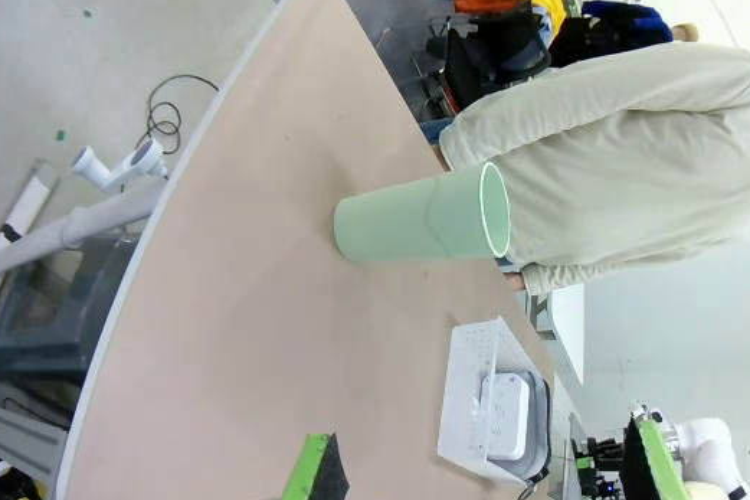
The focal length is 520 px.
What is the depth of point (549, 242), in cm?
97.6
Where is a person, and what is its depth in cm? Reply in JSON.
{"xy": [631, 159], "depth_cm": 82.6}
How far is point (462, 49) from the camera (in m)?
2.470
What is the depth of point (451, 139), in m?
0.857
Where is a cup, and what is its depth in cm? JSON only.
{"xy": [422, 222], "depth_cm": 45.7}
